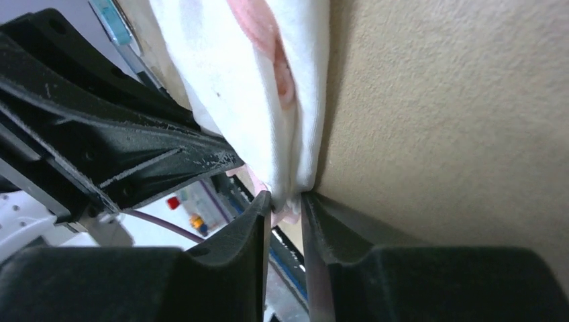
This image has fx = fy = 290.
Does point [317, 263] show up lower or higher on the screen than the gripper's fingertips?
Lower.
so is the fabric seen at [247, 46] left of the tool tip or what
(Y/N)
Y.
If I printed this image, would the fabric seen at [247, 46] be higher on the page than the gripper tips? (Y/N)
Y.
